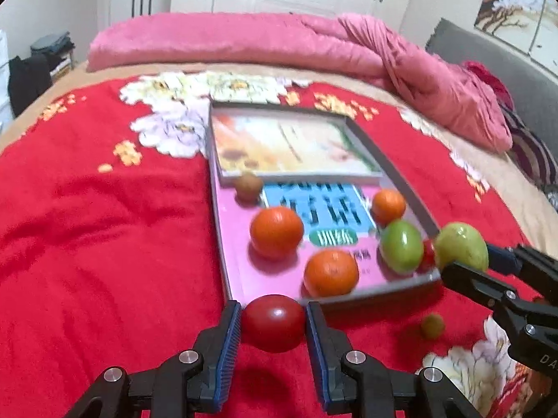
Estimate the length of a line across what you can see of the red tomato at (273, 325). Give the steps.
Real size ≈ 2.7 cm
Edge pixels: (273, 294), (273, 353)
Apparent size = 353 - 294 = 59 px
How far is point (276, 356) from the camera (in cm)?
16.4
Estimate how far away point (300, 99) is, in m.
0.41
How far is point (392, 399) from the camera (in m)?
0.06
